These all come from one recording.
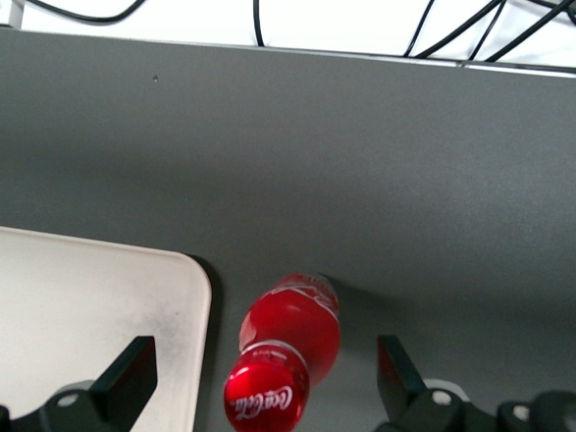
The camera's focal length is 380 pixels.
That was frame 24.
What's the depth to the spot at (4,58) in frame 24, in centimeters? 33.4 centimetres
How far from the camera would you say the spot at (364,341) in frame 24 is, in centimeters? 28.9 centimetres
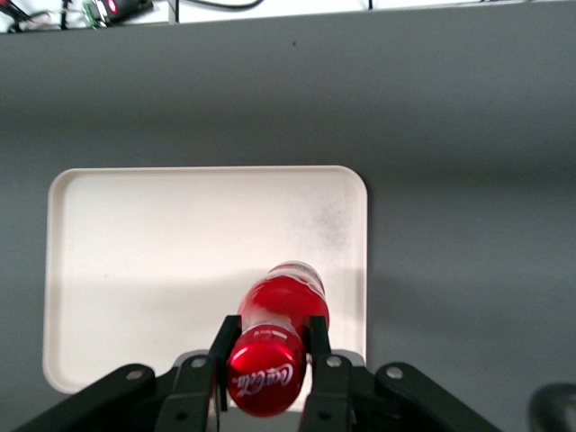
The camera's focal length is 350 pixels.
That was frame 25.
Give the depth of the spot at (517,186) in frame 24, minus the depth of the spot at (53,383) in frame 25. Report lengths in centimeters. -11.4 centimetres
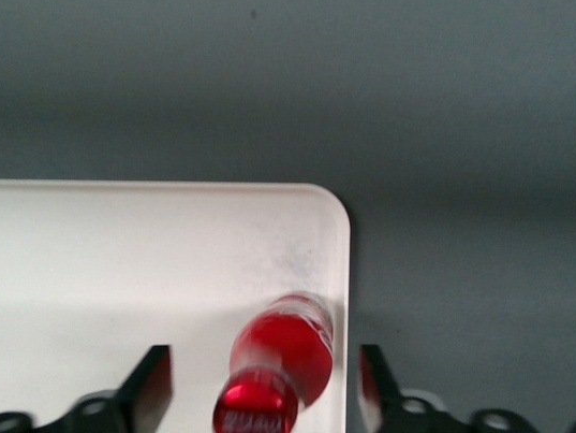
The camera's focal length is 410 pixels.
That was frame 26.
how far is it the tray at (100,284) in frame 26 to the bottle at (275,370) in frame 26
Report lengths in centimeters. 21.5 centimetres
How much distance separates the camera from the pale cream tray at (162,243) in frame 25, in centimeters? 39.6 centimetres
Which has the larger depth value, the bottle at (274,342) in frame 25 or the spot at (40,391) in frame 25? The spot at (40,391) in frame 25
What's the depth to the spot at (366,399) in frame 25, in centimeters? 9.8 centimetres
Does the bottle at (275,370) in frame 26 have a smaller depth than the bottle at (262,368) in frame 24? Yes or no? No
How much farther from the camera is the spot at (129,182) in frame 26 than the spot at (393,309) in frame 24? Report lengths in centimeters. 4.7 centimetres
